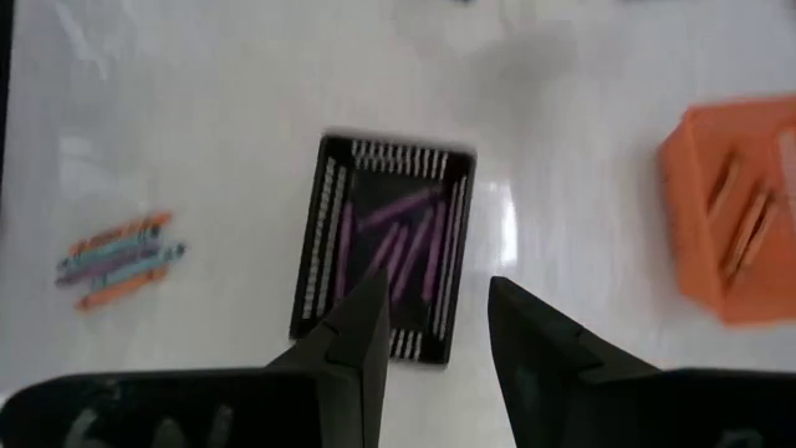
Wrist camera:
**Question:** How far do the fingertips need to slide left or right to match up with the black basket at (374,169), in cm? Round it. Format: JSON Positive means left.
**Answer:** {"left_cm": 3}

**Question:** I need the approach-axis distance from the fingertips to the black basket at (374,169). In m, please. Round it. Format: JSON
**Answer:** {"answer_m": 0.23}

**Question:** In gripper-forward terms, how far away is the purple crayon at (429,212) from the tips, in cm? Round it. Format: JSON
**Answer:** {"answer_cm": 21}

